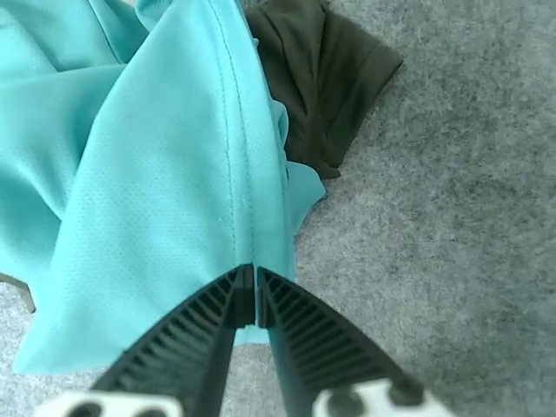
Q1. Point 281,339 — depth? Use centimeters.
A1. Estimated at 9.2 centimeters.

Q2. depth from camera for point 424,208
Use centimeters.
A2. It's roughly 24.5 centimeters from the lens.

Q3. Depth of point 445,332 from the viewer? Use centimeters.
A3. Depth: 25.3 centimeters.

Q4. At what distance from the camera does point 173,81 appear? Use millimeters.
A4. Around 143 millimeters.

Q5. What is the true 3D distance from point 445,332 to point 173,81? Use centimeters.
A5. Around 22.2 centimeters.

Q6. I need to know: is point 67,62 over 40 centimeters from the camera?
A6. No.

